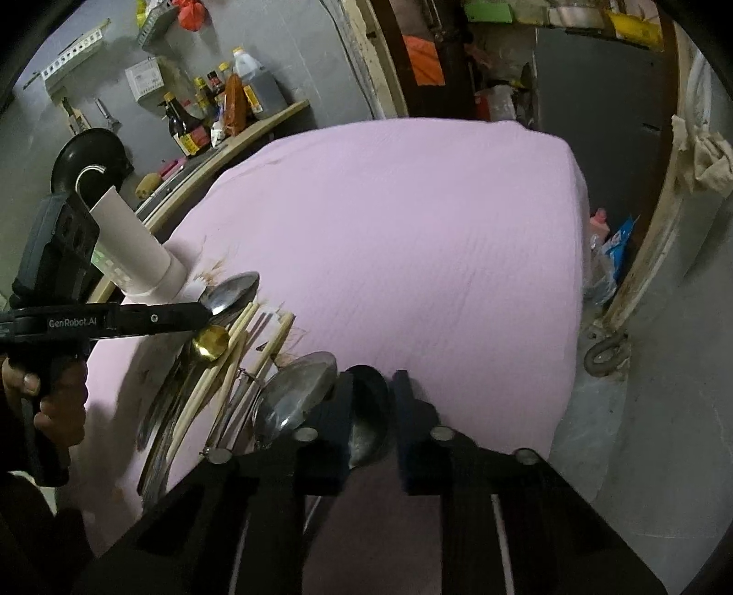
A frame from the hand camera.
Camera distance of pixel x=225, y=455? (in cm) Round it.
7 centimetres
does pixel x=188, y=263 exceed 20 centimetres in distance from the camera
yes
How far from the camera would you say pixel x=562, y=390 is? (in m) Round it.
0.10 metres
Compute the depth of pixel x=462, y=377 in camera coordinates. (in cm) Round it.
12 centimetres
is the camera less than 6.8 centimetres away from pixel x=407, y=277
no
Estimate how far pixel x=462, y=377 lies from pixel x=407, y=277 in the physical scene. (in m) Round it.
0.07 metres
